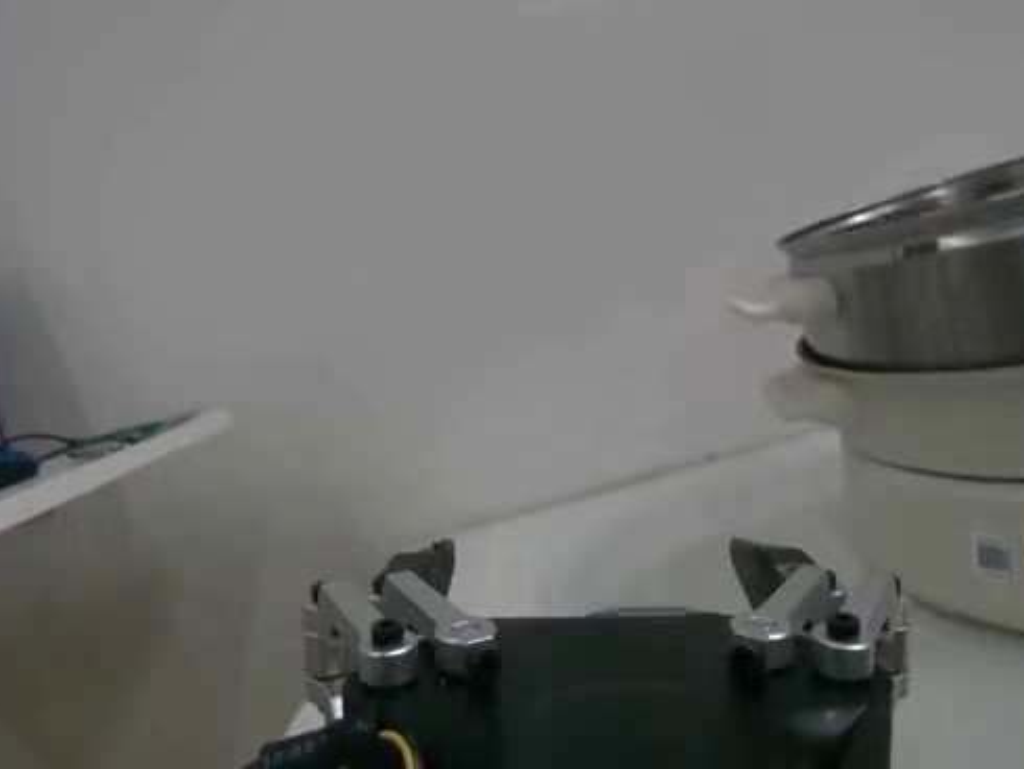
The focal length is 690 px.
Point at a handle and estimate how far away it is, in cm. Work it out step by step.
Position in the image: (795, 299)
Opposite edges: (730, 300), (836, 300)
Apparent size = 836 - 730 = 106 px
Physical size ≈ 6.0 cm
Distance = focal length · physical size / apparent size = 690 · 6.0 / 106 = 39.1 cm
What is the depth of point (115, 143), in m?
0.701
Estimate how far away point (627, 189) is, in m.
0.685
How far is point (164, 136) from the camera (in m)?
0.697
